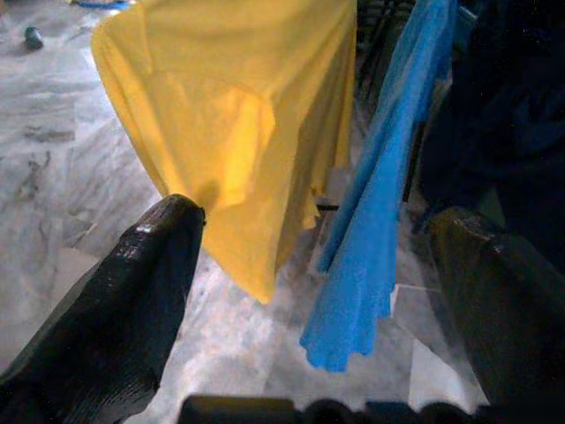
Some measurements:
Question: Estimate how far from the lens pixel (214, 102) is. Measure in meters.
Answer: 0.33 meters.

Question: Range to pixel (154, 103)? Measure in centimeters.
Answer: 27 centimeters.

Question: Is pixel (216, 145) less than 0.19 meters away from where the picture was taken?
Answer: No.

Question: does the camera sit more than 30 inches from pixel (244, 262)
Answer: No.

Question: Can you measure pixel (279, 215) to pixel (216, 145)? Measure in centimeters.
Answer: 17 centimeters.

